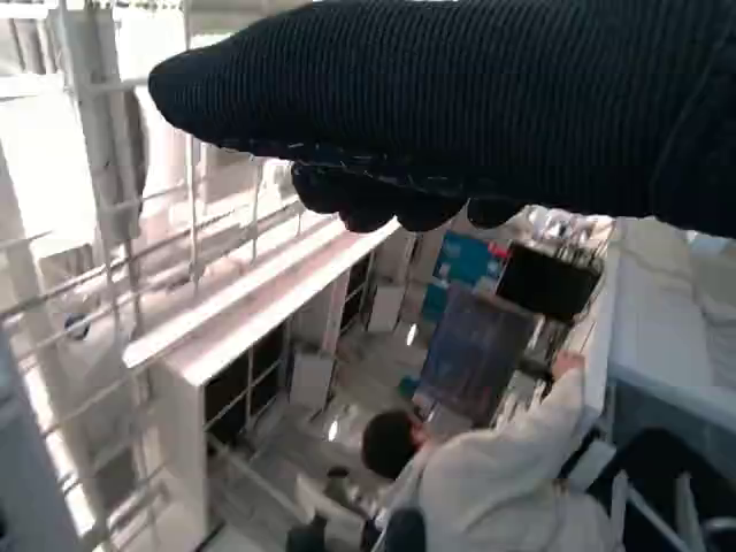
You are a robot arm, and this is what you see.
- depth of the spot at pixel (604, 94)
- Approx. 5 cm.
